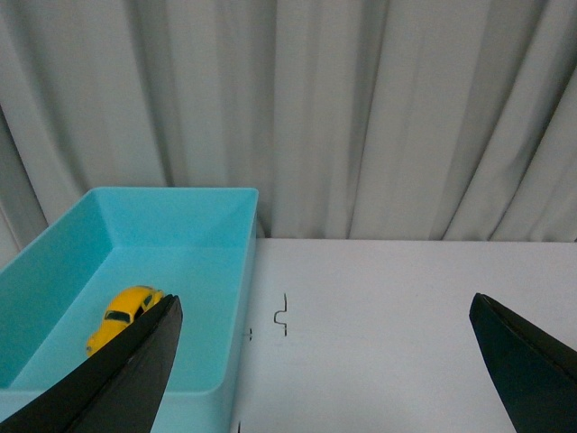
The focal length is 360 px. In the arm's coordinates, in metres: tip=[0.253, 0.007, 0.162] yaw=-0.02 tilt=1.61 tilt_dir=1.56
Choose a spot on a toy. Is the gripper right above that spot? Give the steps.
Toy: pixel (135, 299)
Going straight down, the gripper lands: below the picture
Error right in the picture ≈ -0.171 m
Error up in the picture ≈ 0.225 m
Picture right, in the arm's axes = (cos(yaw), sin(yaw)) = (cos(-0.02), sin(-0.02)) = (1.000, -0.020)
Picture up, in the arm's axes = (-sin(yaw), cos(yaw)) = (0.020, 1.000)
Move = error right · picture right + error up · picture up = -0.171 · (1.000, -0.020) + 0.225 · (0.020, 1.000) = (-0.167, 0.228) m
Goal = tip + move = (0.253, 0.007) + (-0.167, 0.228) = (0.086, 0.235) m
Length of the move = √((-0.167)² + 0.228²) = 0.283 m
Lined up (within 0.02 m)? 0.283 ≥ 0.02, so no
